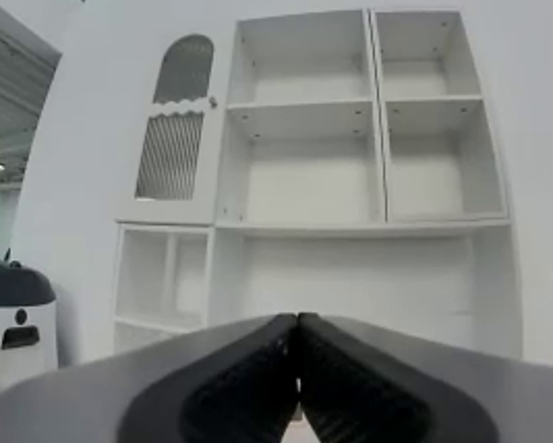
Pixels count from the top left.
How much distance separates the camera from pixel 423,303 in centimetres? Return JSON. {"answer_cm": 86.1}
How much distance separates the camera from pixel 473,222 in centimetres? Return JSON. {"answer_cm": 62.4}
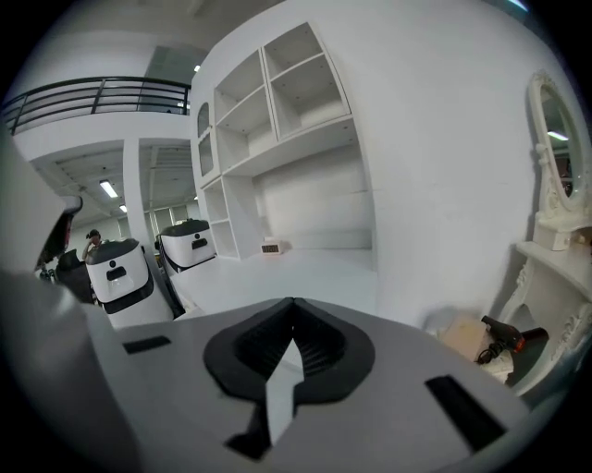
How much distance separates the camera from pixel 174,227 in centimetres? Return JSON. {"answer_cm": 106.5}
How much distance separates the camera from pixel 331,181 in centimetres? Return JSON. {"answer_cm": 67.6}
